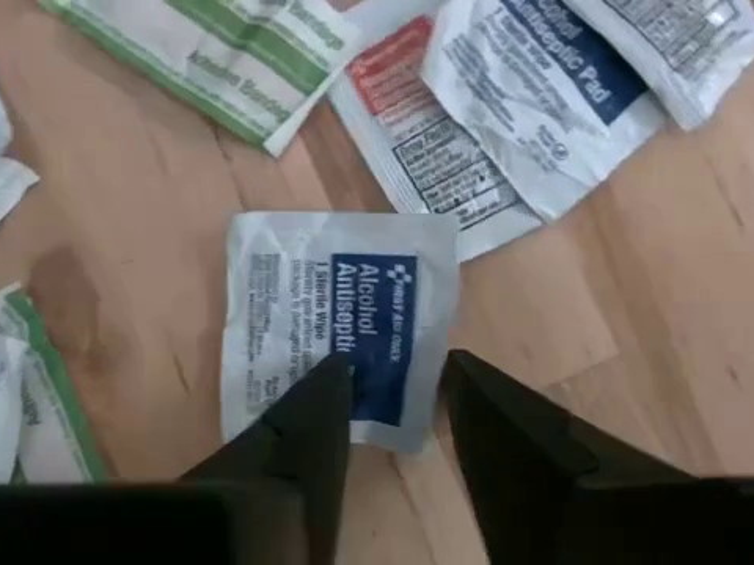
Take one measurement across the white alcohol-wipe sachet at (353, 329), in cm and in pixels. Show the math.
True span ≈ 4.8 cm
Endpoints: (227, 323), (447, 334)
Span in the image = √((447 - 227)² + (334 - 323)²) = 220 px
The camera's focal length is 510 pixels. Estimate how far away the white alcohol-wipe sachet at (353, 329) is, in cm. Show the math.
Depth = focal length × true span / span in the image = 510 × 4.8 / 220 = 11.1 cm
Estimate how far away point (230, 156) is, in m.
0.114
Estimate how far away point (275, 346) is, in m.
0.110
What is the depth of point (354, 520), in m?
0.112
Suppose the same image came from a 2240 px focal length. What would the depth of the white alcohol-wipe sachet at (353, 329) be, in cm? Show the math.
Depth = focal length × true span / span in the image = 2240 × 4.8 / 220 = 48.9 cm
